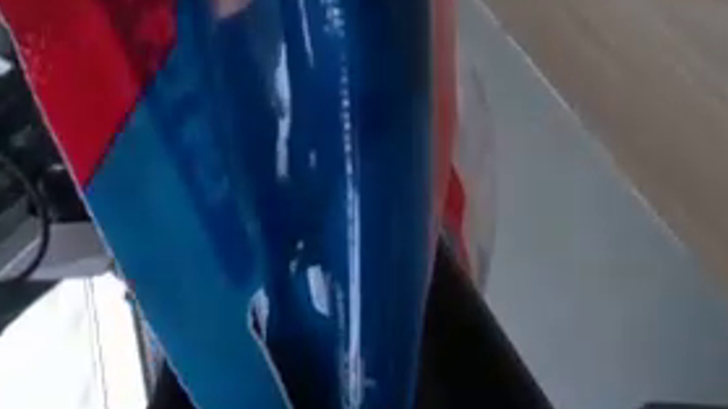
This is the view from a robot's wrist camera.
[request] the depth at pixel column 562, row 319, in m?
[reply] 1.378 m
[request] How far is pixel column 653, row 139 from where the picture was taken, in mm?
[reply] 436 mm
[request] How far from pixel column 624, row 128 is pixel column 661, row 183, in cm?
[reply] 4.0 cm
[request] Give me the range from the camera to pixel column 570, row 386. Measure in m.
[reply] 1.319 m
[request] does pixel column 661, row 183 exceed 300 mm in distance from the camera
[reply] yes
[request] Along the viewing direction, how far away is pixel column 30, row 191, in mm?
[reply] 573 mm
